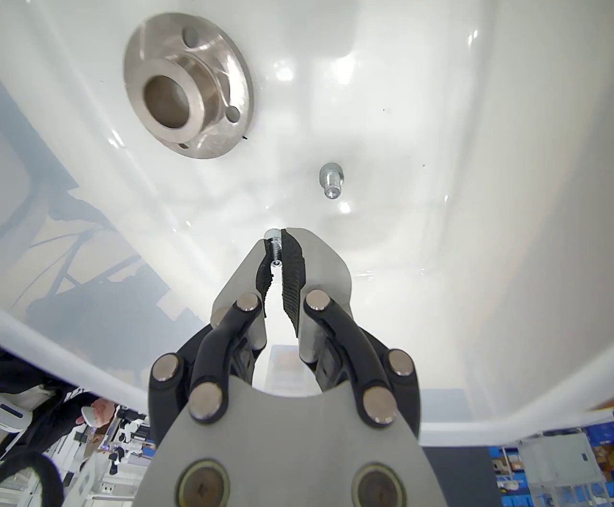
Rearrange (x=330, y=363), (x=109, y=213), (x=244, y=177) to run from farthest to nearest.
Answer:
1. (x=109, y=213)
2. (x=244, y=177)
3. (x=330, y=363)

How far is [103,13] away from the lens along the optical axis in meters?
0.083

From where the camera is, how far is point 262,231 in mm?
154

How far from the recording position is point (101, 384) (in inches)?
4.27

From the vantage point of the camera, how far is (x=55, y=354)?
91mm

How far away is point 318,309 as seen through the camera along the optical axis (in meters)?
0.083

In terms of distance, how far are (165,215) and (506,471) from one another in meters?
7.033

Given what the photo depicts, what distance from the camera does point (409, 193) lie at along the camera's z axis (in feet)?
0.401

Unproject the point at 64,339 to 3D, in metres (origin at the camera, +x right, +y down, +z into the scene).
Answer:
(-0.099, 0.040, 0.096)

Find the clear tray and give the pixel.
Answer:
(479, 202)

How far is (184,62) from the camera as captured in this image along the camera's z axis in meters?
0.079

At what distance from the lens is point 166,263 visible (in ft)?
0.639

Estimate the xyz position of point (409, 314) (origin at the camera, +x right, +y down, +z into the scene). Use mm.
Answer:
(106, 61, 202)

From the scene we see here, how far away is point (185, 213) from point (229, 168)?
0.050 m

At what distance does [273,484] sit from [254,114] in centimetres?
12.6

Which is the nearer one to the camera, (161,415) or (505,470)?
(161,415)

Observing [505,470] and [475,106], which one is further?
[505,470]

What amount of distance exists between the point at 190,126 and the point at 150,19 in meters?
0.040
